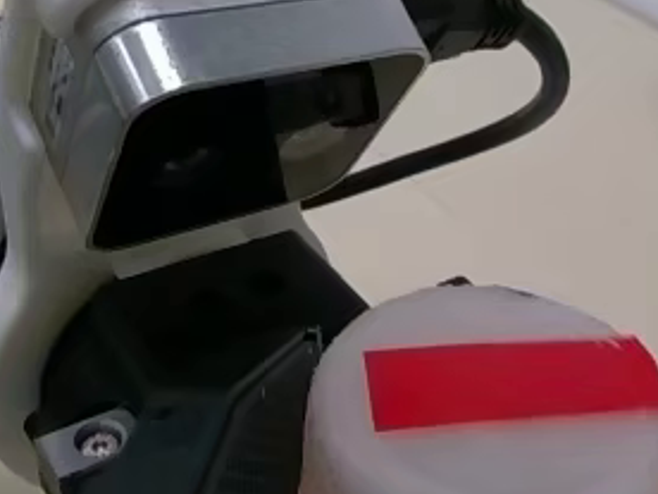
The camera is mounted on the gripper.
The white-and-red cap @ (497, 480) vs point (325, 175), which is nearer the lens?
The white-and-red cap @ (497, 480).

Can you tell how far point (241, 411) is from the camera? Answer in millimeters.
81 mm.

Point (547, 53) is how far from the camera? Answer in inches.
6.9 in.

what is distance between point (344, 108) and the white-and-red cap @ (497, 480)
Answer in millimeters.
60 mm.

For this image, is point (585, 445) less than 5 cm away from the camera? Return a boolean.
False

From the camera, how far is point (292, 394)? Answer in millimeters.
97 mm.

